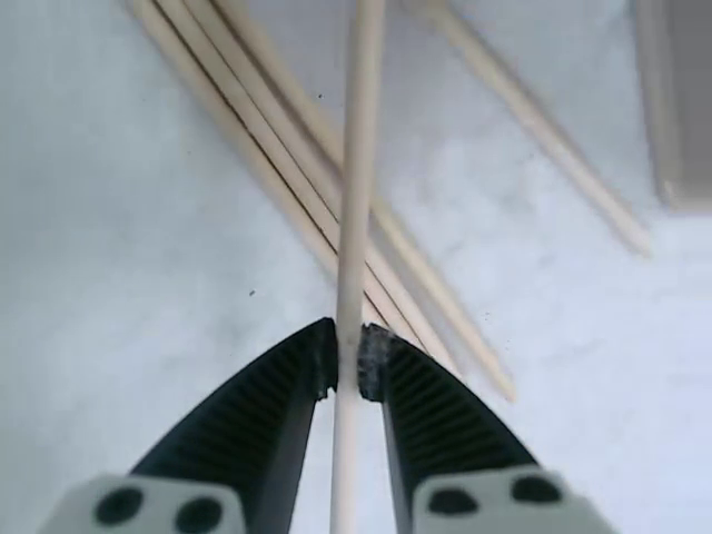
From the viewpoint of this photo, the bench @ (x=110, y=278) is 16.2 cm away.
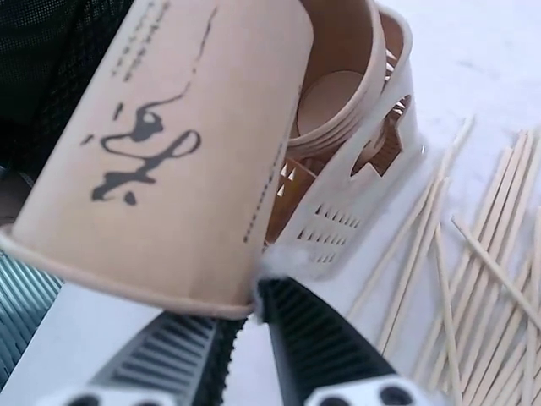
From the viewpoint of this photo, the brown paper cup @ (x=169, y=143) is 12.6 cm away.
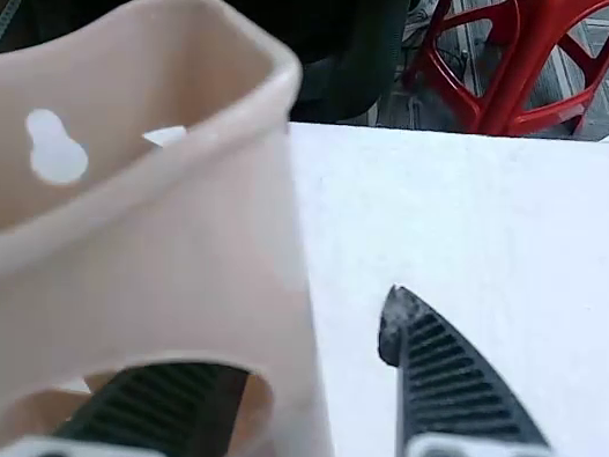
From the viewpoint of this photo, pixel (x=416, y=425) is 8.7 cm away.
